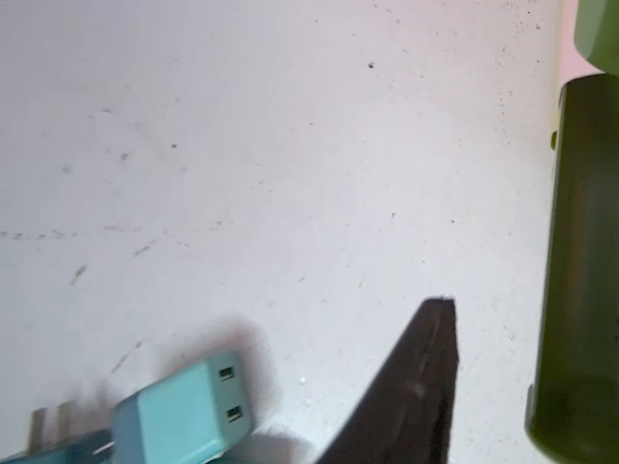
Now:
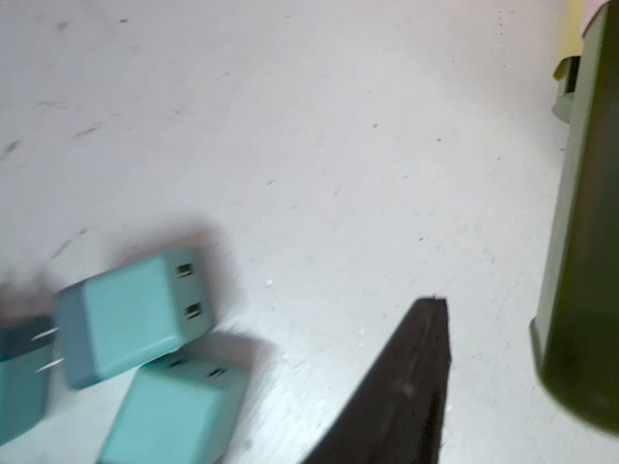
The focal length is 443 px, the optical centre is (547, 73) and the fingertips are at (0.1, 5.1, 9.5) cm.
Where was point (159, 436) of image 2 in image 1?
out of view
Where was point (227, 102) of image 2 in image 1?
[261, 209]
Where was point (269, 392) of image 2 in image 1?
out of view
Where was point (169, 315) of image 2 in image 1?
[213, 419]
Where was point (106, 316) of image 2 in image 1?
[156, 424]
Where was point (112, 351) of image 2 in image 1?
[162, 459]
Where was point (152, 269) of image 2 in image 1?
[197, 375]
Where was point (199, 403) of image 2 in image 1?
out of view
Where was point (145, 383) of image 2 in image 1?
out of view
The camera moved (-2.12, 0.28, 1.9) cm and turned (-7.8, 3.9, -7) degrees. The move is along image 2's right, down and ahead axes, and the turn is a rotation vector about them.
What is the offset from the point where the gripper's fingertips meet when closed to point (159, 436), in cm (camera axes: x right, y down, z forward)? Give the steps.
Match in image 1: out of view, so can't triangulate
Depth ≈ 18.3 cm
Right of the camera ≈ -16.1 cm
Down from the camera ≈ 14.1 cm
Offset = (right, down, depth) - fingertips = (-16.1, 14.1, 18.3) - (0.1, 5.1, 9.5) = (-16.2, 9.0, 8.8) cm
If I closed now, would that point be between the fingertips? no
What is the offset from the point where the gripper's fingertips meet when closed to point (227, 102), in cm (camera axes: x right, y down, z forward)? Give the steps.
Match in image 1: (261, 209)
Lens distortion: small
Corrected for the turn = (261, 209) rotated by (7.8, -3.9, 7) degrees = (214, 112)
Parallax in x = 214 - 227 = -13 px
Pixels from centre = 214 - 547 = -333 px
Depth = (focal length * move right - pixels from centre * move ahead) / parallax = (443 * (-2.12) - (-333) * 1.9) / (-13) = (-939.16 - (-632.7)) / (-13) = -306.46 / (-13) = 23.6 cm
Right of the camera = (x - centre x) * depth / focal length = (227 - 547) * 23.6 / 443 = -17.0 cm
Down from the camera = (y - centre y) * depth / focal length = (102 - 73) * 23.6 / 443 = 1.5 cm
Offset = (right, down, depth) - fingertips = (-17.0, 1.5, 23.6) - (0.1, 5.1, 9.5) = (-17.1, -3.6, 14.1) cm
If I closed now, would that point be between the fingertips? no
